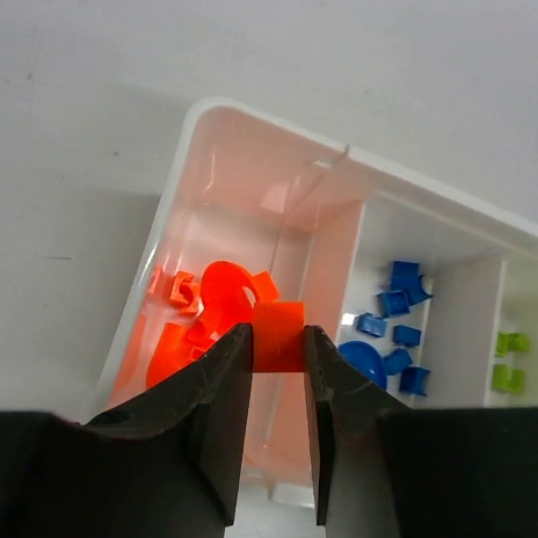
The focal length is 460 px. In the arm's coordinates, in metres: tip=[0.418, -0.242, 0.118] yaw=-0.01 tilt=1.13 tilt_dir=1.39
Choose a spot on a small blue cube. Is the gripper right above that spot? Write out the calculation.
Small blue cube: pixel (372, 325)
Where the gripper would land: (284, 334)
Gap right in the picture: about 0.088 m
Gap up in the picture: about 0.018 m
Picture right, in the arm's axes = (cos(yaw), sin(yaw)) = (cos(-0.01), sin(-0.01)) = (1.000, -0.010)
Picture up, in the arm's axes = (-sin(yaw), cos(yaw)) = (0.010, 1.000)
Move = gap right * picture right + gap up * picture up = 0.088 * (1.000, -0.010) + 0.018 * (0.010, 1.000) = (0.088, 0.017) m
Goal = tip + move = (0.418, -0.242) + (0.088, 0.017) = (0.506, -0.225) m
Length of the move = sqrt(0.088^2 + 0.017^2) = 0.090 m
Lined up (within 0.02 m)? 0.090 >= 0.02, so no
